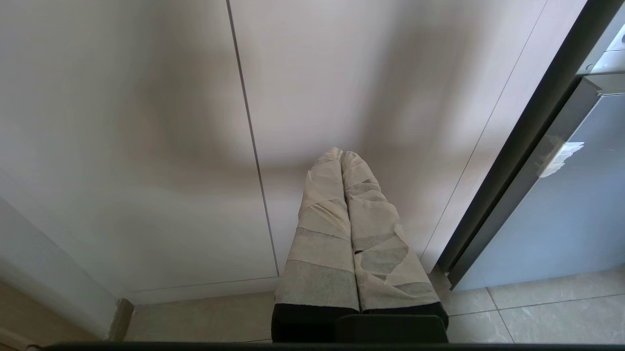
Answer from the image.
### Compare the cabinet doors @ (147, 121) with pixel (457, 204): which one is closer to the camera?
The cabinet doors @ (147, 121).

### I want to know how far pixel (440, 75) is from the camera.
52.0 centimeters.

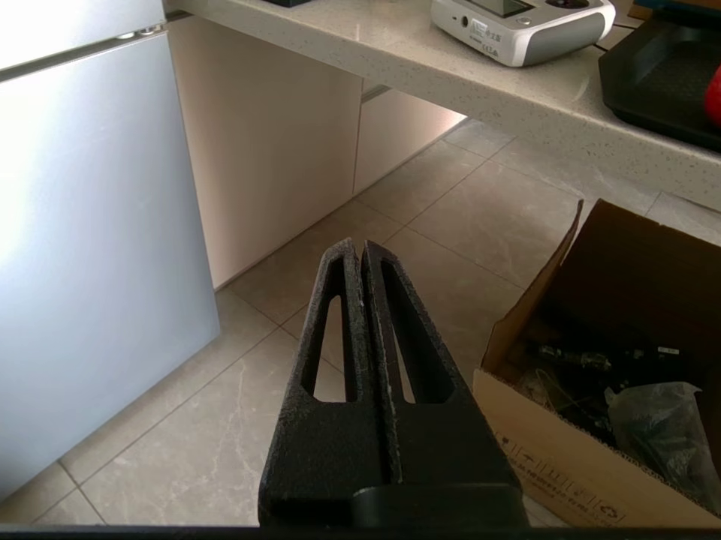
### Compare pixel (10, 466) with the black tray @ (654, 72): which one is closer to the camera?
The black tray @ (654, 72).

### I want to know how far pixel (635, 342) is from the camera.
123.5 centimeters.

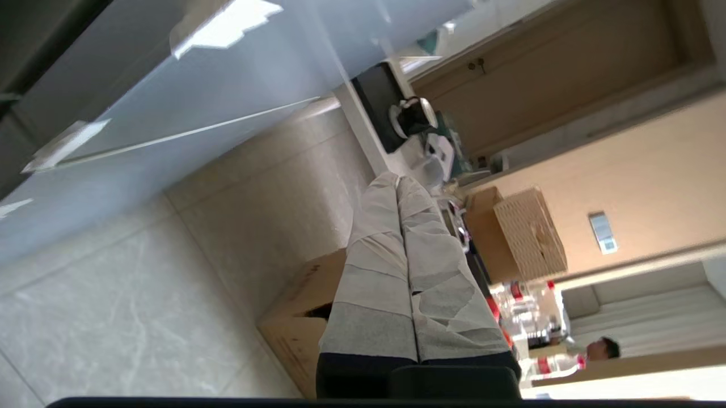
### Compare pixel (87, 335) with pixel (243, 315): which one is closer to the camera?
Pixel (87, 335).

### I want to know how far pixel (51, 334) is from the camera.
92.2 centimeters.

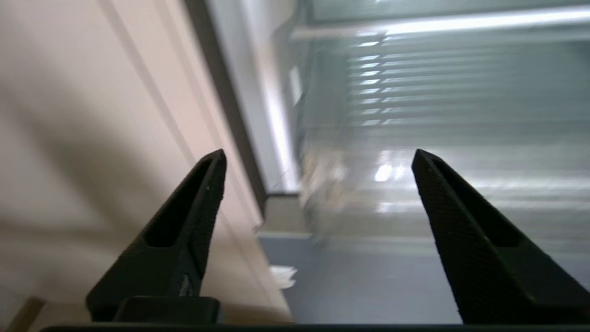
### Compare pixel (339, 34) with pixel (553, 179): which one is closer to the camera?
Pixel (339, 34).

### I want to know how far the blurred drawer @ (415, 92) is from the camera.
32.6 centimeters.

